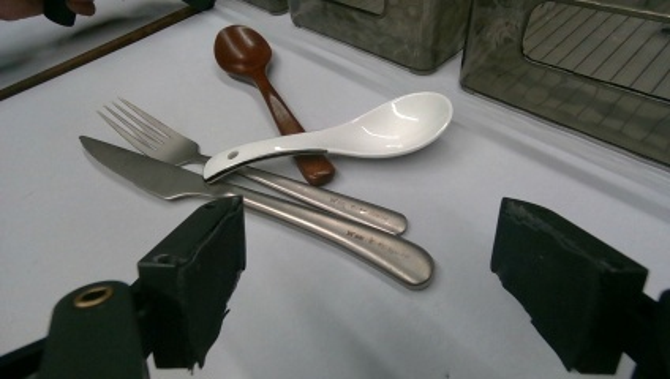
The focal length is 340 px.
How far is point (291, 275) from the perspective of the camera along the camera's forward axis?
0.146 m

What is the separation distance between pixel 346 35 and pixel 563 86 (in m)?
0.152

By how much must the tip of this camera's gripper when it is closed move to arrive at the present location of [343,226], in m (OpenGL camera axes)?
(-0.005, -0.010, -0.043)

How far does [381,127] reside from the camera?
7.24 inches

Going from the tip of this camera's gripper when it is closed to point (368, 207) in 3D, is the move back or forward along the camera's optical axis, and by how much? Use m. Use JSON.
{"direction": "forward", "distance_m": 0.049}

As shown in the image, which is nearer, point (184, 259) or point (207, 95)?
point (184, 259)

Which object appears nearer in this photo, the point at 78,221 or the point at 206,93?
the point at 78,221

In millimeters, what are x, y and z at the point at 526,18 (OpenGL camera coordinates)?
(91, 82, -162)

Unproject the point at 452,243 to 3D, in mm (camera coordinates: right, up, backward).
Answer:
(50, -23, -145)

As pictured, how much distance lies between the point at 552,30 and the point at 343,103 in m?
0.127

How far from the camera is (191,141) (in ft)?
0.697

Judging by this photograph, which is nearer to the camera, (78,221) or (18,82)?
(78,221)

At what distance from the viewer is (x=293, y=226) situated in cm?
16.3

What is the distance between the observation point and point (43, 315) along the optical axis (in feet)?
0.492

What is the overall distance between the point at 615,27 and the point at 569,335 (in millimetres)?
208

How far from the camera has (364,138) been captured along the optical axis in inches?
7.13

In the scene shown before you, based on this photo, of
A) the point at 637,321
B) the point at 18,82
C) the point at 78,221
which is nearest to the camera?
the point at 637,321

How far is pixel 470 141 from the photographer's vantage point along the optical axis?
186 mm

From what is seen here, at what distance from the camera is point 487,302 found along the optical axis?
0.417 feet

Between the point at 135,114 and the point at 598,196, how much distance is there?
0.281 meters

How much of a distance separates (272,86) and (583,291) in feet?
0.729

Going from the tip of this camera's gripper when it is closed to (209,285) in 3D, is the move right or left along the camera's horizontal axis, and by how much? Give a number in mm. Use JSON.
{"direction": "left", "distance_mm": 35}

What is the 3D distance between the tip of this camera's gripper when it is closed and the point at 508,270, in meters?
0.046

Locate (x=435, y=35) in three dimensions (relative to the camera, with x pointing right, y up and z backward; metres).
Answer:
(0.062, 0.095, -0.212)

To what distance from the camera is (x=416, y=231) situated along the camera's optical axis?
0.502 feet

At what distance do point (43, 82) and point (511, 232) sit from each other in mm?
377

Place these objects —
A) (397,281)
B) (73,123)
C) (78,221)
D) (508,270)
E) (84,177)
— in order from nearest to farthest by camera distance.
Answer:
(508,270) → (397,281) → (78,221) → (84,177) → (73,123)
